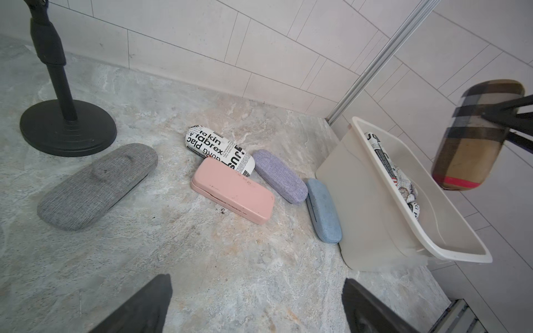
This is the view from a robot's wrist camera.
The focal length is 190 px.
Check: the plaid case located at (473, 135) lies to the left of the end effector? No.
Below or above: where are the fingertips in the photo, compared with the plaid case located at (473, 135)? Below.
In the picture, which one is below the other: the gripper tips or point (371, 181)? The gripper tips.
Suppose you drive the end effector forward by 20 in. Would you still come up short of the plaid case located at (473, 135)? No.
